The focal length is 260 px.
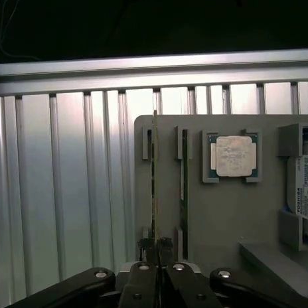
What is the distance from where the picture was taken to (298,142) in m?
0.260

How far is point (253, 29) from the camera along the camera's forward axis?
1.164m

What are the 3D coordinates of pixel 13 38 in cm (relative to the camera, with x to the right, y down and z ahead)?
(-62.3, -51.4, 112.9)

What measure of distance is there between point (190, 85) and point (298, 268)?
20.9cm

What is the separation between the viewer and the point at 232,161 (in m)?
0.279

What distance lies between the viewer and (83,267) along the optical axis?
292mm

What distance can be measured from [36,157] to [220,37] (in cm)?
108.5

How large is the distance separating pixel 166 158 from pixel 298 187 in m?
0.137

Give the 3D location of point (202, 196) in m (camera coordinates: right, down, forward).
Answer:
(0.053, 0.046, 0.289)

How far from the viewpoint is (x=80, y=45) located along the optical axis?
44.34 inches

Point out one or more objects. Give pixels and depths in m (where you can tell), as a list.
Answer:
- ram (154,176)
- tray (221,220): 0.290 m

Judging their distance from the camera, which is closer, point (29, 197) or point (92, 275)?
point (92, 275)

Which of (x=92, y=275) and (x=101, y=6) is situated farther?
(x=101, y=6)

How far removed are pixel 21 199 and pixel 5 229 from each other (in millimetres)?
39

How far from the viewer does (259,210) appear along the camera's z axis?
29.3cm

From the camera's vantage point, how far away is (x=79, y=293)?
8.5cm

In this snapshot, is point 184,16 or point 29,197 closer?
point 29,197

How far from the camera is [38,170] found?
29.2cm
